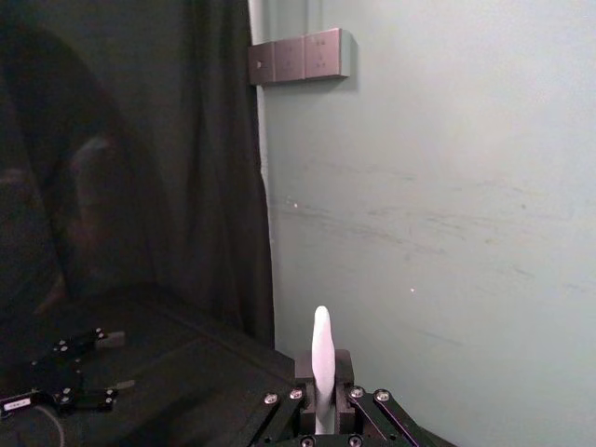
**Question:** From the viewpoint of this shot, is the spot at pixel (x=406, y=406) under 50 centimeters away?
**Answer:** no

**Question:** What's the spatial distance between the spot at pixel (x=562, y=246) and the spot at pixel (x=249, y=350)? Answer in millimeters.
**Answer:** 549 millimeters

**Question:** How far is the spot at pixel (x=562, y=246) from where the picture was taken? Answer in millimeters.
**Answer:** 589 millimeters

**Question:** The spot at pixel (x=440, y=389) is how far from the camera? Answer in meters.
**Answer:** 0.793 meters

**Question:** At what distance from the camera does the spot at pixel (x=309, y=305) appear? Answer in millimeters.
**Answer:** 986 millimeters

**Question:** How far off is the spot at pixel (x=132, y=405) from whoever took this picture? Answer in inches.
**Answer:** 20.7 inches

